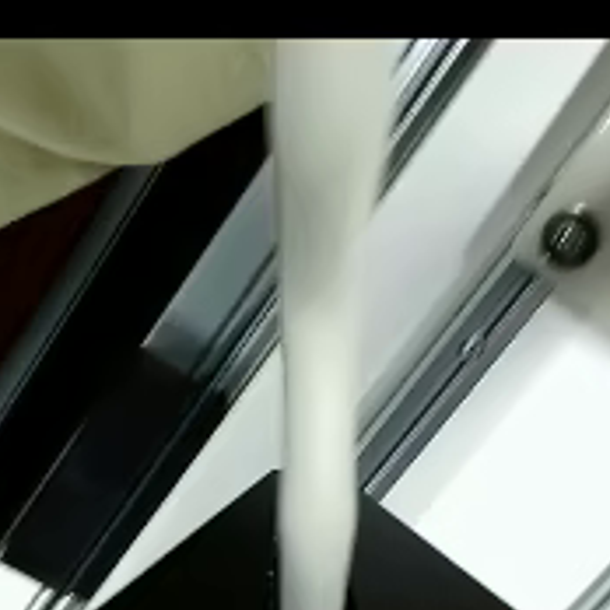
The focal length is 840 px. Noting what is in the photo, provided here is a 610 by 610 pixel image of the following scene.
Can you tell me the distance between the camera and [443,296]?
30.7 cm

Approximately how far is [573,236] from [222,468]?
0.152 meters

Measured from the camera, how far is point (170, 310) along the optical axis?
1.027 ft

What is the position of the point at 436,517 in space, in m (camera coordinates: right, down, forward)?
(0.052, 0.085, 0.335)

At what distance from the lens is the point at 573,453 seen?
330 mm

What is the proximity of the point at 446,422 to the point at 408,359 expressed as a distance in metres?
0.030

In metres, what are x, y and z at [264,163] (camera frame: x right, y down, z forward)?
(-0.014, -0.050, 0.300)

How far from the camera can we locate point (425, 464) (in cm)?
32.7

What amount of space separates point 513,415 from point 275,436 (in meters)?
0.091

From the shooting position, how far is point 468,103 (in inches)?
11.38

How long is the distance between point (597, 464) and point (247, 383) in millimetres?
141

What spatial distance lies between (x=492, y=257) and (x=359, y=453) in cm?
8.8

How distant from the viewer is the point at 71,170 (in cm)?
28.4

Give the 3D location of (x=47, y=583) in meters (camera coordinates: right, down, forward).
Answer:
(-0.101, 0.110, 0.323)

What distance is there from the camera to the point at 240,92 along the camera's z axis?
0.280m

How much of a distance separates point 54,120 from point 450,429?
0.181m

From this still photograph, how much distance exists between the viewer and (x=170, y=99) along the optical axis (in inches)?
10.82

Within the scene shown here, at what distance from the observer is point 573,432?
327 mm
